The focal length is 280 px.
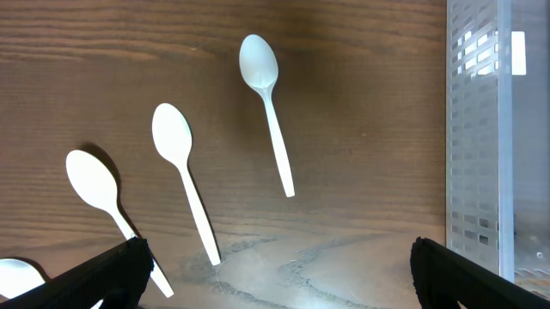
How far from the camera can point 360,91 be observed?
0.281 m

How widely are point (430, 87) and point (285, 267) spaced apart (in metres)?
0.231

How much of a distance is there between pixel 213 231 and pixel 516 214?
0.297 metres

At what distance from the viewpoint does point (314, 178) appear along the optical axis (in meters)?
0.277

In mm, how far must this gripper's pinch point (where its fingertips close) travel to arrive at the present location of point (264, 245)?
187

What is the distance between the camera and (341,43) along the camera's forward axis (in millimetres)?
284

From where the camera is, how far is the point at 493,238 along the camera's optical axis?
0.659ft

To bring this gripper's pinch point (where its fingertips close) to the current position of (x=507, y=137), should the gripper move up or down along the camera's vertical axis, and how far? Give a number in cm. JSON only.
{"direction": "up", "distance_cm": 4.6}

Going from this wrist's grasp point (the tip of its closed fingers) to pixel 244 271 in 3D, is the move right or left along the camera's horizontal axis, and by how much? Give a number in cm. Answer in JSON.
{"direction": "left", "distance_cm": 3.1}

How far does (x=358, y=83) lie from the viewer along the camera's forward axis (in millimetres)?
281

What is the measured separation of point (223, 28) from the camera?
0.286 m

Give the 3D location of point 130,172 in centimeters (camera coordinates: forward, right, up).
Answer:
(27.9, -14.8, -1.7)

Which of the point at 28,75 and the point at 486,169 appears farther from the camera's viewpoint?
the point at 28,75

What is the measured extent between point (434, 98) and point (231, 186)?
222 mm

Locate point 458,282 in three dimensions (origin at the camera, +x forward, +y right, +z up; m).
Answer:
(0.070, 0.046, -0.033)

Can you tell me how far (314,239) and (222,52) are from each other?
0.209 meters

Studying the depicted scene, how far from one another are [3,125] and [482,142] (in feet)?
1.464

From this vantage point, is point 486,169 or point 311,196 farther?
point 311,196

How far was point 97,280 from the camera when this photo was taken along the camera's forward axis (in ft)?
0.228

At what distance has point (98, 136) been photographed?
0.281 metres

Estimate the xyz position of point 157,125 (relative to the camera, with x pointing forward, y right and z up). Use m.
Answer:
(0.280, -0.120, 0.030)

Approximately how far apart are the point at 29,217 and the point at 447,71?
445 millimetres

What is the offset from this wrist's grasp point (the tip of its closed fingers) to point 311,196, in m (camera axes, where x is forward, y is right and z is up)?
(0.181, 0.035, -0.006)

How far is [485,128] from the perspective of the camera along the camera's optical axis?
0.212 m
